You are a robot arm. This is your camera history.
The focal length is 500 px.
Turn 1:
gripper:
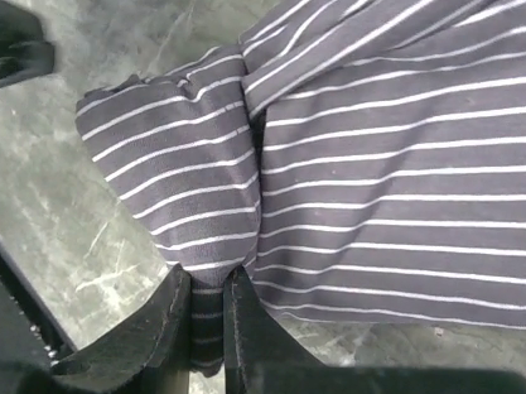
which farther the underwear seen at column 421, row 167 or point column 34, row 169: point column 34, row 169
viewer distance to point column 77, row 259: 237 millimeters
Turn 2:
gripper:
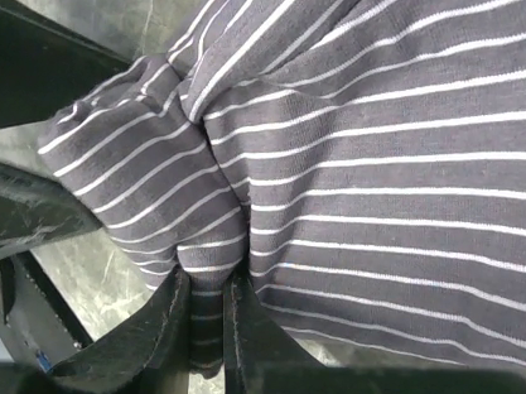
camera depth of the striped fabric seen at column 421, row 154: 98 millimeters
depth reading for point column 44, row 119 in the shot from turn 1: 236 millimeters
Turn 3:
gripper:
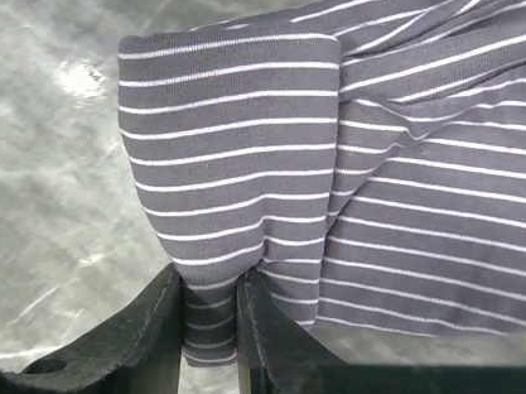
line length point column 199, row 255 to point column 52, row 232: 81 millimeters
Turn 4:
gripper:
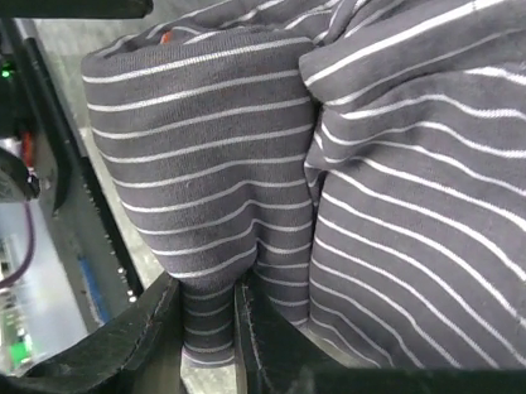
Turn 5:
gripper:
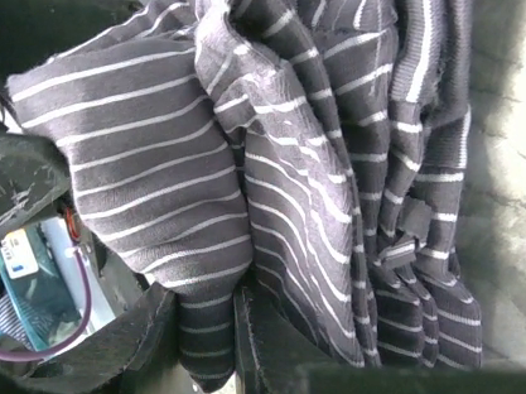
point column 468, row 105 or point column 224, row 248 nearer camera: point column 468, row 105
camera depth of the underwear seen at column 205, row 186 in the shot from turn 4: 116 millimeters
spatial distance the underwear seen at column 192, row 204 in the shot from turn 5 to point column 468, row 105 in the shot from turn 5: 61 millimeters
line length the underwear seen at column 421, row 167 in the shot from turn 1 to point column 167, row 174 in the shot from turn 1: 66 millimeters
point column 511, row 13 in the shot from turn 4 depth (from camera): 72 millimeters
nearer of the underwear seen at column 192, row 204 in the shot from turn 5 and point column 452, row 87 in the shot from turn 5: point column 452, row 87 in the shot from turn 5
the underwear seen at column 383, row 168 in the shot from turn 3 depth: 147 millimeters
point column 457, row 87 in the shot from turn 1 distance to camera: 120 millimeters
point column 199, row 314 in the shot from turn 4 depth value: 131 millimeters
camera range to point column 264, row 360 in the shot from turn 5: 77 millimeters
